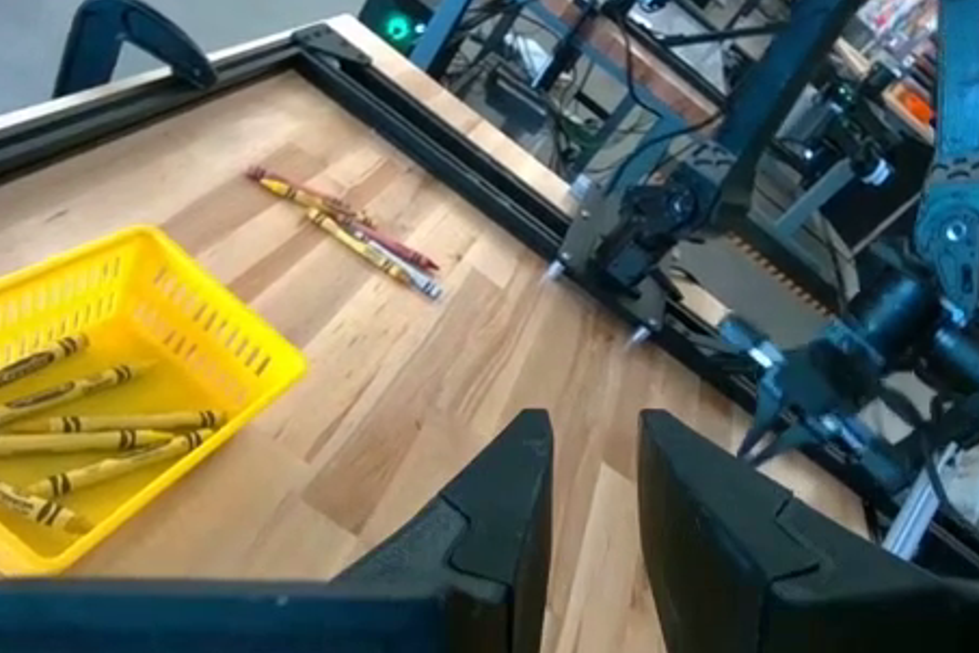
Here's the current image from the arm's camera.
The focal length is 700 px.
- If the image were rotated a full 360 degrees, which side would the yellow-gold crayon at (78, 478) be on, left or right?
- Left.
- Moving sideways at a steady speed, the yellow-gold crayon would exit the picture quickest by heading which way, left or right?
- Left.
